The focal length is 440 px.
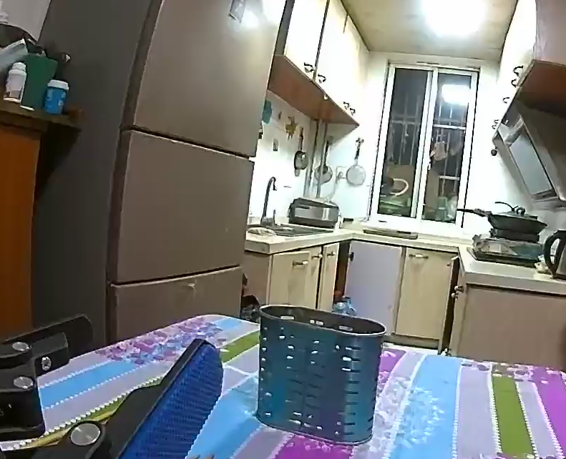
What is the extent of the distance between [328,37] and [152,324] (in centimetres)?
205.9

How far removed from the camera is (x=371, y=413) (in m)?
0.48

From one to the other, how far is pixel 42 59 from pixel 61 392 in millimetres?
783

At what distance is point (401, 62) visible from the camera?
3.47m

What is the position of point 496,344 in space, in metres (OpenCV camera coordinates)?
(0.797, 0.453, 1.504)

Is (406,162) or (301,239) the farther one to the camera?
(406,162)

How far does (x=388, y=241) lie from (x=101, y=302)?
7.846 ft

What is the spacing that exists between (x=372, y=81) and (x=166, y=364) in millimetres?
3338

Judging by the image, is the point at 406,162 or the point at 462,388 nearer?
the point at 462,388

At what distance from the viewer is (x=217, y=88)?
1.17 metres

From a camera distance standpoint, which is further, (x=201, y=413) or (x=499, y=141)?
(x=499, y=141)

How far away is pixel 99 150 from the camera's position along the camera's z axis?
0.99 m

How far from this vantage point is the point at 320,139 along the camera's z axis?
3.64m

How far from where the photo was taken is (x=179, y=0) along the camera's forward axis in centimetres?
95.8

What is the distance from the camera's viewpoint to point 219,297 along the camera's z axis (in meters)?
1.33

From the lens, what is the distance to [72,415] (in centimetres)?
44.8

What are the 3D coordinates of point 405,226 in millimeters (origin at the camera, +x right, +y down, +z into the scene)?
(993, -24, 3499)
